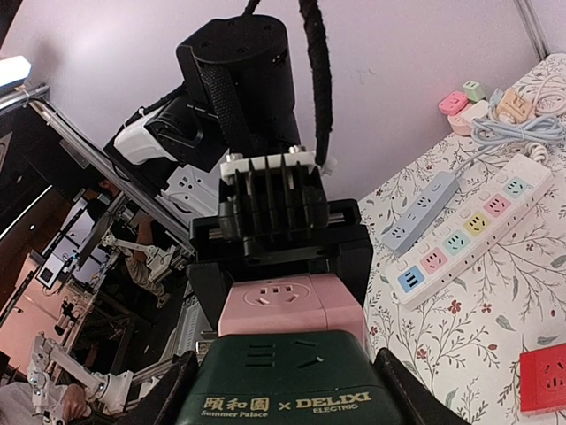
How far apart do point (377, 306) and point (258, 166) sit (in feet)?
1.36

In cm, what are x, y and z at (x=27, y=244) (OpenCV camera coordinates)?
(-392.2, 51.5, 345.1)

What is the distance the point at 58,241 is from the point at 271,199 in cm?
403.3

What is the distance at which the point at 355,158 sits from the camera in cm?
66.7

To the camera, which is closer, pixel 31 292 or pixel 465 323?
pixel 465 323

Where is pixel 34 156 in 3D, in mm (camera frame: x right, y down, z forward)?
(-656, -145, 599)

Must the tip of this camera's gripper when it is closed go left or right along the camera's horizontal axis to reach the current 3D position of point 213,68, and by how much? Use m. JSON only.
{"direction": "left", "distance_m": 0.038}

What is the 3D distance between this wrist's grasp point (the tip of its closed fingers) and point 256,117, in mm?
137

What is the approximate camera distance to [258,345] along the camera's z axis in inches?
3.73

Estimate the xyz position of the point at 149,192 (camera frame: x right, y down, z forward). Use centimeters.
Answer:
(-21.1, -2.9, 44.5)

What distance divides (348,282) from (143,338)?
11.483 ft

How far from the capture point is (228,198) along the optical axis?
3.85 inches

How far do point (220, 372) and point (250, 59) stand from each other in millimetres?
140

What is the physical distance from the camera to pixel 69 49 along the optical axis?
0.49m

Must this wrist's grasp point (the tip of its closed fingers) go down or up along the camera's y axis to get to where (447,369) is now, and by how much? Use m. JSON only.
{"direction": "down", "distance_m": 0.141}

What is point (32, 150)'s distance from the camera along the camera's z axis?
58.9cm

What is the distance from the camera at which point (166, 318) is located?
9.515ft

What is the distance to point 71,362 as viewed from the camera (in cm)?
71.6

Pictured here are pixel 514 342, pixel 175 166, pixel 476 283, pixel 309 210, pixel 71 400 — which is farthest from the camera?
pixel 71 400

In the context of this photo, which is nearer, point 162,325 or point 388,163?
point 388,163

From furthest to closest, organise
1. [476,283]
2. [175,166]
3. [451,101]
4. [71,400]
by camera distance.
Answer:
1. [71,400]
2. [451,101]
3. [175,166]
4. [476,283]

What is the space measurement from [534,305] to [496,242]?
116mm

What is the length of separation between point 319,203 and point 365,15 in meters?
0.57

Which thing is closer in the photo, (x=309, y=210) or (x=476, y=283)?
(x=309, y=210)

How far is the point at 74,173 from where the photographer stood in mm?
705

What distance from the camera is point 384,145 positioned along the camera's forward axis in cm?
64.9

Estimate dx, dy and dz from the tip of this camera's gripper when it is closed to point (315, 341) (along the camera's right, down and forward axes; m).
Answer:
(0.010, -0.008, 0.004)
